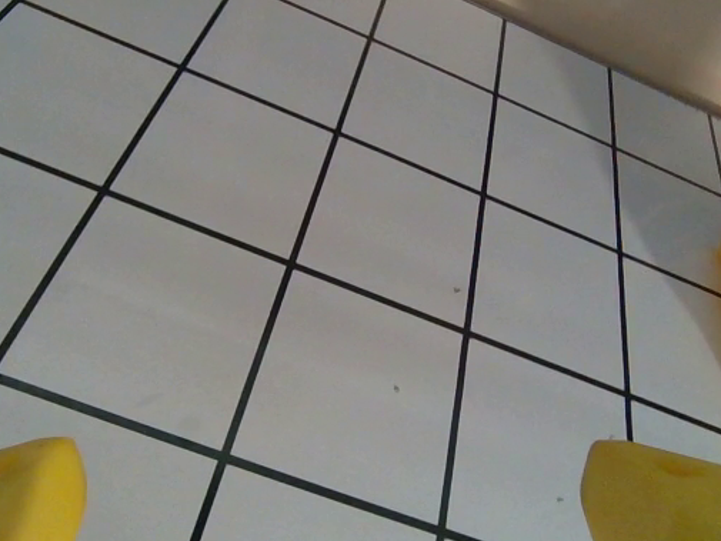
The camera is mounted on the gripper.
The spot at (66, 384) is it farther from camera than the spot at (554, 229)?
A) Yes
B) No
B) No
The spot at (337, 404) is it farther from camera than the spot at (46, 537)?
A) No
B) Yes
B) Yes
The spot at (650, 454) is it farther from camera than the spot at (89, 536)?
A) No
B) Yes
A) No
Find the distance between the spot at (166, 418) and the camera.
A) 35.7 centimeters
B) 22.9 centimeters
B) 22.9 centimeters
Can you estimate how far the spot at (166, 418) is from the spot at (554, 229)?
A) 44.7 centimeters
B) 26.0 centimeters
B) 26.0 centimeters
